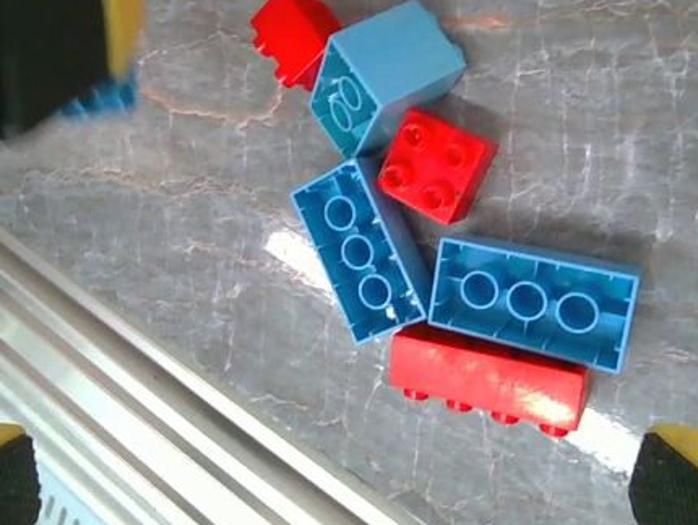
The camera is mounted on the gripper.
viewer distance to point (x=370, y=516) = 28.0 centimeters
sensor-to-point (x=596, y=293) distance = 20.5 centimeters
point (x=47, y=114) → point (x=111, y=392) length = 20.9 centimeters
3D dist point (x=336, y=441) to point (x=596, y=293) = 13.2 centimeters
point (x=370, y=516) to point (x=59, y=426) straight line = 19.7 centimeters
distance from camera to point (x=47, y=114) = 17.3 centimeters
